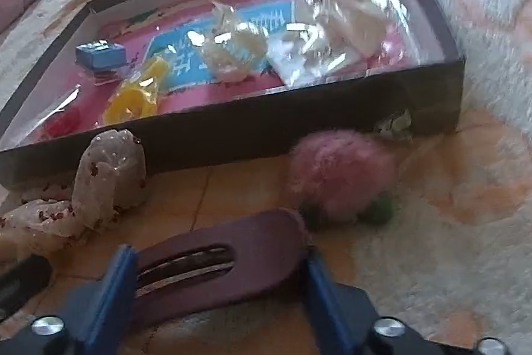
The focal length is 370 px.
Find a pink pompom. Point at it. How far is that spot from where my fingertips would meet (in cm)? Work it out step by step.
Where the fingertips would meet: at (220, 264), depth ≈ 12.9 cm
Pink pompom: at (336, 171), depth ≈ 12.3 cm
Forward = object depth - fingertip depth = 12.3 - 12.9 = -0.6 cm
Right of the fingertips ≈ 4.0 cm
Down from the fingertips ≈ -3.4 cm
Total distance = sqrt(forward^2 + right^2 + down^2) = sqrt((-0.6)^2 + 4.0^2 + (-3.4)^2) = 5.3 cm
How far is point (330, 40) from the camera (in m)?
0.185
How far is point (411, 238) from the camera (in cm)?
11.9
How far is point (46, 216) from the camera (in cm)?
15.2
